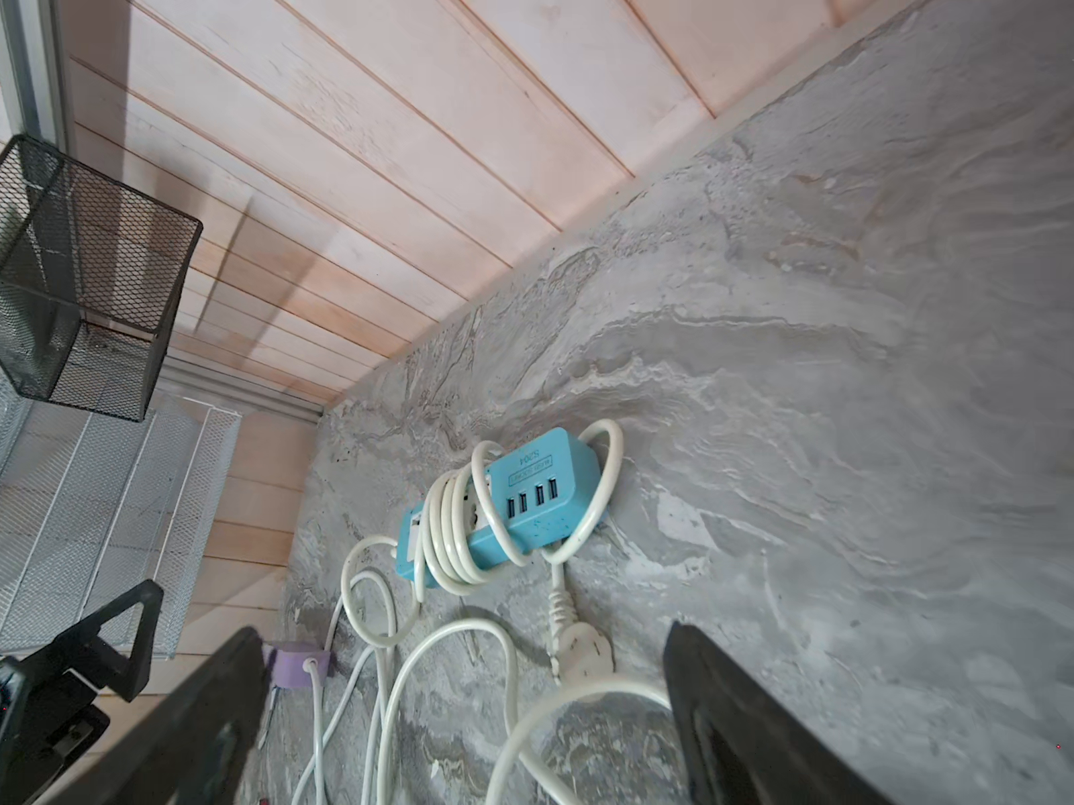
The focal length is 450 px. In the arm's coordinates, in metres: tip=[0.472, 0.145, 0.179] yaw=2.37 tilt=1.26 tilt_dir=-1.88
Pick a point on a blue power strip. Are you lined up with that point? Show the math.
Blue power strip: at (544, 479)
Where the gripper would land if lowered straight down: (806, 679)
Error right in the picture ≈ -0.088 m
Error up in the picture ≈ 0.095 m
Picture right, in the arm's axes = (cos(yaw), sin(yaw)) = (cos(2.37), sin(2.37)) = (-0.717, 0.697)
Picture up, in the arm's axes = (-sin(yaw), cos(yaw)) = (-0.697, -0.717)
Move = error right × picture right + error up × picture up = -0.088 × (-0.717, 0.697) + 0.095 × (-0.697, -0.717) = (-0.003, -0.129) m
New position = tip + move = (0.472, 0.145) + (-0.003, -0.129) = (0.469, 0.016) m
Distance to move = √((-0.003)² + (-0.129)²) = 0.129 m
Lined up (within 0.02 m)? 0.129 ≥ 0.02, so no
